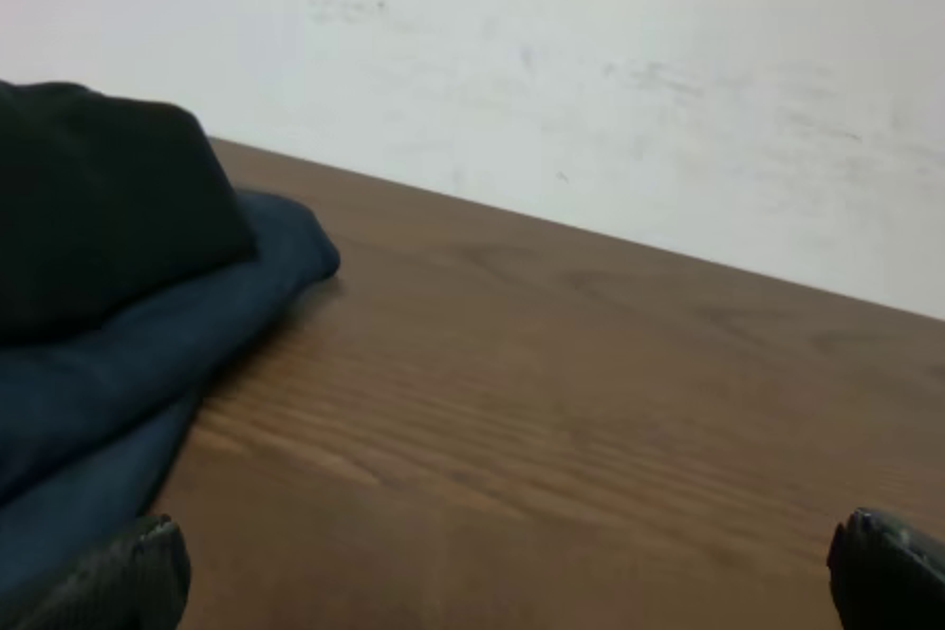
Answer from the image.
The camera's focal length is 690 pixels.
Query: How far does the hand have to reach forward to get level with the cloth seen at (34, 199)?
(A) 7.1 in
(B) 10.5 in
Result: (A)
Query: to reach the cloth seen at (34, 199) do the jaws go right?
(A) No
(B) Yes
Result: (A)
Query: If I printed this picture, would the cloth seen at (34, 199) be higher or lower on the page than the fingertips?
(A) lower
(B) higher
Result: (B)
